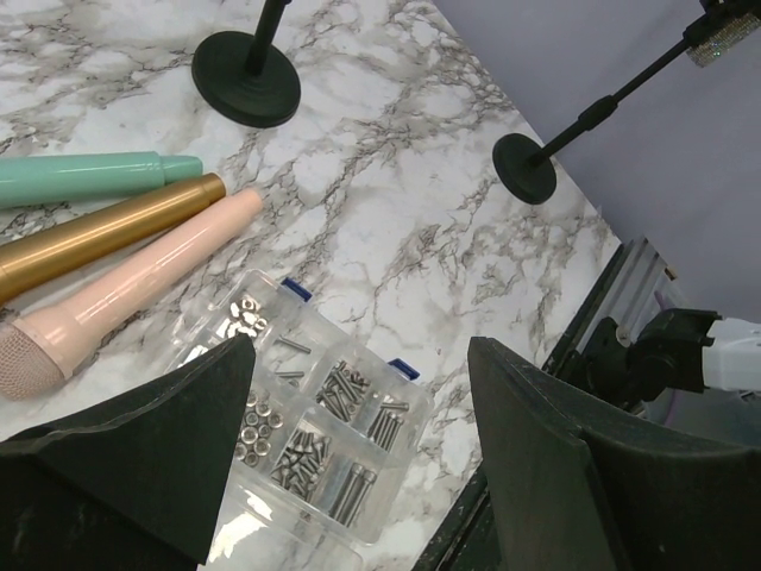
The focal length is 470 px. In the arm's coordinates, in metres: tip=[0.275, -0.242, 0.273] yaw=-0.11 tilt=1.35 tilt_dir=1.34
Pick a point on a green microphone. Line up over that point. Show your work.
Green microphone: pixel (67, 177)
Where the gripper would land: (217, 444)
Error right in the image ≈ -0.139 m
Error up in the image ≈ 0.175 m
Image right, in the arm's axes = (cos(yaw), sin(yaw)) = (cos(-0.11), sin(-0.11)) = (0.994, -0.110)
Image up, in the arm's axes = (-sin(yaw), cos(yaw)) = (0.110, 0.994)
Move = error right × image right + error up × image up = -0.139 × (0.994, -0.110) + 0.175 × (0.110, 0.994) = (-0.119, 0.189) m
Target = tip + move = (0.275, -0.242) + (-0.119, 0.189) = (0.156, -0.053) m
Distance to move = √((-0.119)² + 0.189²) = 0.223 m
Lined up before moving (within 0.02 m)? 0.223 ≥ 0.02, so no
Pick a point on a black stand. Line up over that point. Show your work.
Black stand: pixel (244, 76)
Where the gripper would land: (217, 444)
Error right in the image ≈ -0.031 m (measured parallel to the ground, though from here the point appears right of the landing spot)
Error up in the image ≈ 0.347 m
Image right, in the arm's axes = (cos(yaw), sin(yaw)) = (cos(-0.11), sin(-0.11)) = (0.994, -0.110)
Image up, in the arm's axes = (-sin(yaw), cos(yaw)) = (0.110, 0.994)
Move = error right × image right + error up × image up = -0.031 × (0.994, -0.110) + 0.347 × (0.110, 0.994) = (0.007, 0.348) m
Target = tip + move = (0.275, -0.242) + (0.007, 0.348) = (0.282, 0.106) m
Distance to move = √(0.007² + 0.348²) = 0.348 m
Lined up before moving (within 0.02 m)? 0.348 ≥ 0.02, so no
